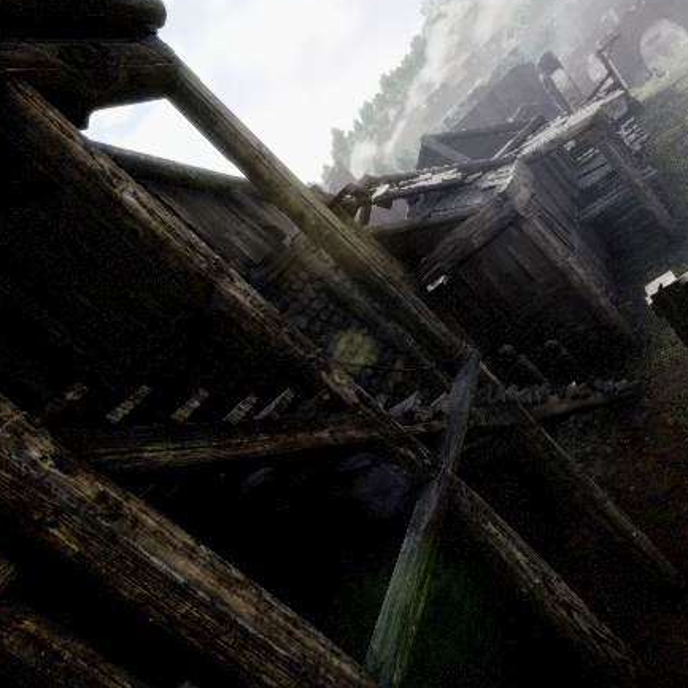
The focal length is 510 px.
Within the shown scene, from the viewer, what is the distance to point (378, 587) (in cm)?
616

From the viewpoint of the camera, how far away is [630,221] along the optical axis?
20875mm

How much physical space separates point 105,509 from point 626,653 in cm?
554

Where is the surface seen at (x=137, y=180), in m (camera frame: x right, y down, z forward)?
(-3.03, -2.35, 8.05)

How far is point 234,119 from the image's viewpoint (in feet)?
20.3

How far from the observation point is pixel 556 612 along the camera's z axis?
4.86 m

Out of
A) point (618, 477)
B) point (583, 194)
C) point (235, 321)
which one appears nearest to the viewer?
point (235, 321)

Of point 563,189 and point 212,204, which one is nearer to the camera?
point 212,204

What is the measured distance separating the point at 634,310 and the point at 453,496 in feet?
41.9

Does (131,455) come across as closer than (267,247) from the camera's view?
Yes

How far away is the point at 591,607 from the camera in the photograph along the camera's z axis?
7957 mm

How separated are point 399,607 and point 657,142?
29362mm

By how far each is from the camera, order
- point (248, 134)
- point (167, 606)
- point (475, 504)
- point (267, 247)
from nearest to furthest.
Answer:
point (167, 606) < point (475, 504) < point (248, 134) < point (267, 247)

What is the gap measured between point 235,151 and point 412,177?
41.7 feet

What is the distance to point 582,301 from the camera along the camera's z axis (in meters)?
13.6

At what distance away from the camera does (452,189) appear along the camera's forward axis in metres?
16.5

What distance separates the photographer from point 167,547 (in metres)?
2.76

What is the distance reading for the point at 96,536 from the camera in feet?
8.49

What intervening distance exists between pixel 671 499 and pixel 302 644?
8.41m

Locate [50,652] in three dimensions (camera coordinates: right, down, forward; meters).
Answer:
(-1.41, 1.48, 2.32)

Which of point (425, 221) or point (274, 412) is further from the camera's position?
point (425, 221)

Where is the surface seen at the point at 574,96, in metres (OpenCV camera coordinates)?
(13.03, -13.68, 30.12)

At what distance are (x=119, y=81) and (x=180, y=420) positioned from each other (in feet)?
11.9
